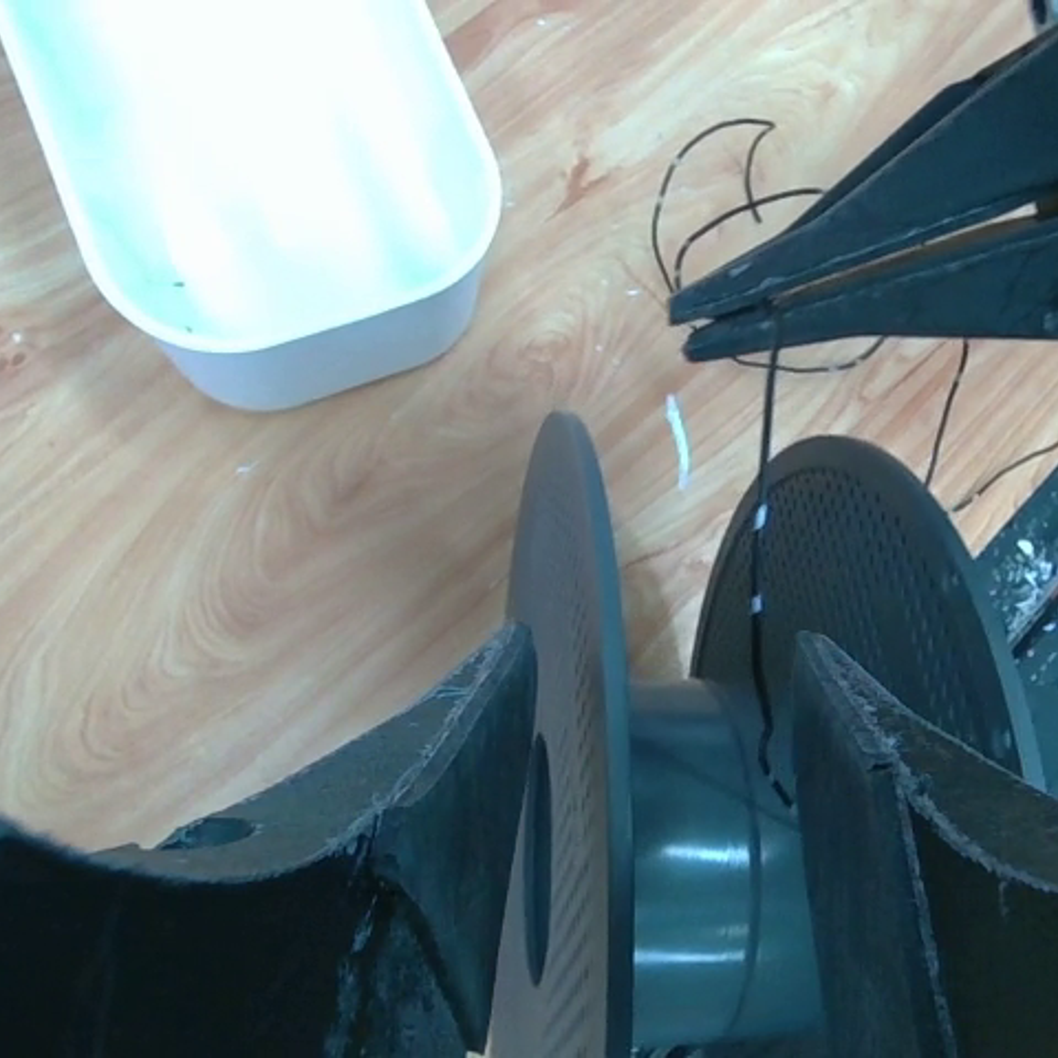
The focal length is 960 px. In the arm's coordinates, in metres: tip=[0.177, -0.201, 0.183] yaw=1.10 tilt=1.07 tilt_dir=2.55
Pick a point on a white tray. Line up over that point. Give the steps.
White tray: at (265, 148)
Spot straight below the gripper: (546, 676)
Error right in the image: about -0.101 m
Error up in the image: about 0.171 m
Image right, in the arm's axes = (cos(yaw), sin(yaw)) = (cos(1.10), sin(1.10)) = (0.454, 0.891)
Image up, in the arm's axes = (-sin(yaw), cos(yaw)) = (-0.891, 0.454)
Move = error right * image right + error up * image up = -0.101 * (0.454, 0.891) + 0.171 * (-0.891, 0.454) = (-0.198, -0.012) m
New position = tip + move = (0.177, -0.201) + (-0.198, -0.012) = (-0.021, -0.213) m
Length of the move = sqrt((-0.198)^2 + (-0.012)^2) = 0.198 m
Lined up before moving (within 0.02 m)? 0.198 >= 0.02, so no
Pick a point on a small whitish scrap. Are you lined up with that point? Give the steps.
Small whitish scrap: at (675, 419)
Spot straight below the gripper: (546, 676)
Error right in the image: about 0.042 m
Error up in the image: about 0.091 m
Image right, in the arm's axes = (cos(yaw), sin(yaw)) = (cos(1.10), sin(1.10)) = (0.454, 0.891)
Image up, in the arm's axes = (-sin(yaw), cos(yaw)) = (-0.891, 0.454)
Move = error right * image right + error up * image up = 0.042 * (0.454, 0.891) + 0.091 * (-0.891, 0.454) = (-0.062, 0.079) m
New position = tip + move = (0.177, -0.201) + (-0.062, 0.079) = (0.115, -0.122) m
Length of the move = sqrt((-0.062)^2 + 0.079^2) = 0.100 m
Lined up (within 0.02 m)? 0.100 >= 0.02, so no
